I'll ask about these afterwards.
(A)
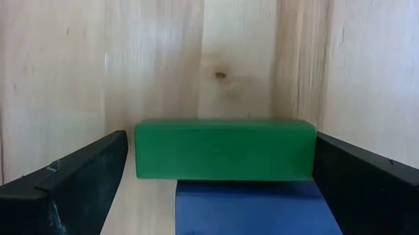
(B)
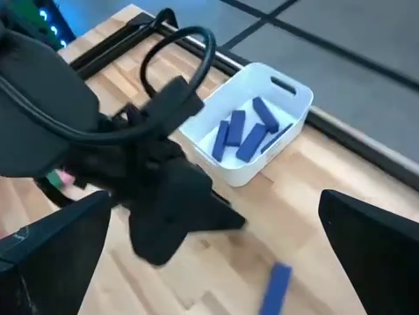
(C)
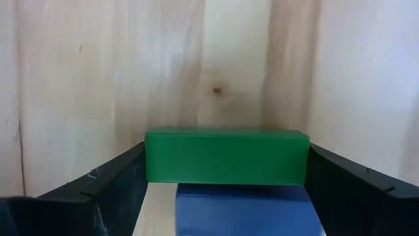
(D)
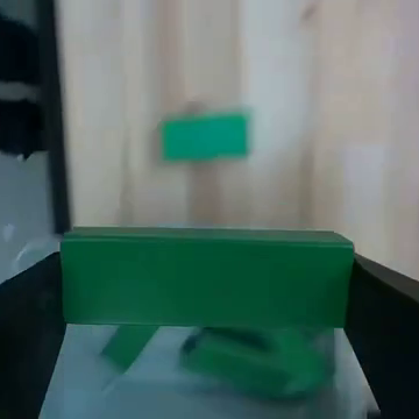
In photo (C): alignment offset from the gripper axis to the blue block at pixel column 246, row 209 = Right 0.7 centimeters / down 1.9 centimeters
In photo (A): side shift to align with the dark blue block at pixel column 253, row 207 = Right 1.3 centimeters
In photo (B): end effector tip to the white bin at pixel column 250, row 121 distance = 44.2 centimeters
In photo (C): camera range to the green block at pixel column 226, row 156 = 9.3 centimeters
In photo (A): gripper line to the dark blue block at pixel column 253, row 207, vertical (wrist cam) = Down 2.1 centimeters
